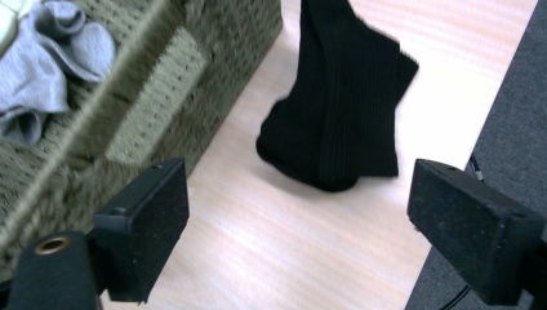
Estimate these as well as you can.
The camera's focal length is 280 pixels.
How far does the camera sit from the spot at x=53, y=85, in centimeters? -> It's roughly 24.2 centimeters from the lens.
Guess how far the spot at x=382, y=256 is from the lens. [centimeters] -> That's 20.3 centimeters.
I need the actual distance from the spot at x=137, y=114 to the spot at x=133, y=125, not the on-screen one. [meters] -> It's about 0.011 meters.
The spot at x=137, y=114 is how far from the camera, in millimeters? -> Approximately 249 millimeters.
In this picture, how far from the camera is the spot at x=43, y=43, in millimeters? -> Roughly 239 millimeters from the viewpoint.
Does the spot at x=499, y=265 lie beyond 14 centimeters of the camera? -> nope
